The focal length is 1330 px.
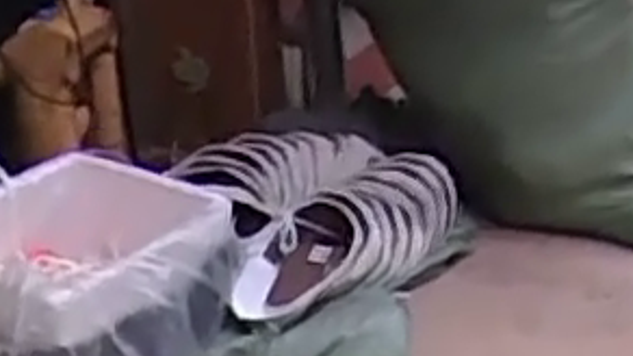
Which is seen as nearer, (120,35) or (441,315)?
(441,315)

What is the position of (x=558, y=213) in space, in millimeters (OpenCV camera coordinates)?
(348, 52, 1943)

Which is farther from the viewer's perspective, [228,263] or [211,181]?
[211,181]

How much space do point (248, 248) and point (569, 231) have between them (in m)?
0.54

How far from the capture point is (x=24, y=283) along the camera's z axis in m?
1.32

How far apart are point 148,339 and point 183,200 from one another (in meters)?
0.28

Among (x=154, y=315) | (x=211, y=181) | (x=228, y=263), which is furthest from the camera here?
(x=211, y=181)

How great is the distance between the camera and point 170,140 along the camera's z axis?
2.22 m

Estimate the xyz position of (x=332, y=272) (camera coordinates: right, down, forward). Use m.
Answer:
(0.020, 0.118, 1.669)

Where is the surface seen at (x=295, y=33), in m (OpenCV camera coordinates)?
(-0.037, -0.253, 2.349)

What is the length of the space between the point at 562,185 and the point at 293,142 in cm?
39.0

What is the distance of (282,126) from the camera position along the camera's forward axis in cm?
201.8

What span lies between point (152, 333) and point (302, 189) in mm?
495

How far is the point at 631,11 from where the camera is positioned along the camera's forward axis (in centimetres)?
189.0

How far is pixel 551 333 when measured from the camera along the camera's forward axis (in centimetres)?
173.7

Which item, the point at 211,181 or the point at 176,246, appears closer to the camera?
the point at 176,246

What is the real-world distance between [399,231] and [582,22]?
1.255 feet

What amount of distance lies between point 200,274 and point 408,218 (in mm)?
383

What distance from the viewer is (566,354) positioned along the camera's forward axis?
5.501 feet

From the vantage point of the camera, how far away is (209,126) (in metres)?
2.29

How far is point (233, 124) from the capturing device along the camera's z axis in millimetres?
2324

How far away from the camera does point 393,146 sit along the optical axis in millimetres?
1894

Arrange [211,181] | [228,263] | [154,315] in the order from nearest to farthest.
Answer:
[154,315] < [228,263] < [211,181]
